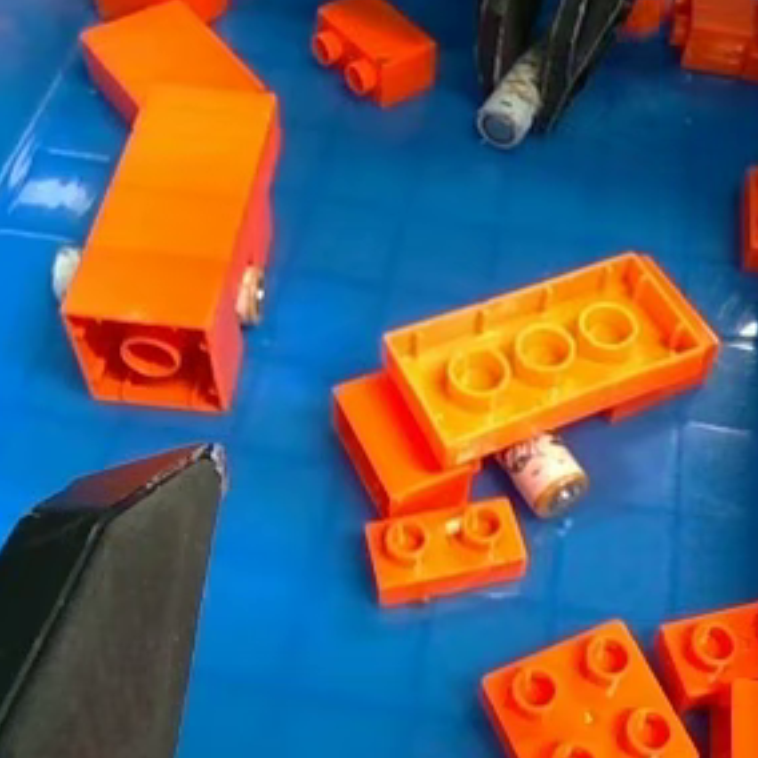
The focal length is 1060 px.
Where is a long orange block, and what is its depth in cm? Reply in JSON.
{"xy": [503, 372], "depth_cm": 20.7}
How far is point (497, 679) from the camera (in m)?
0.186
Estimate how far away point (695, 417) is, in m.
0.231
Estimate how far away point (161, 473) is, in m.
0.085
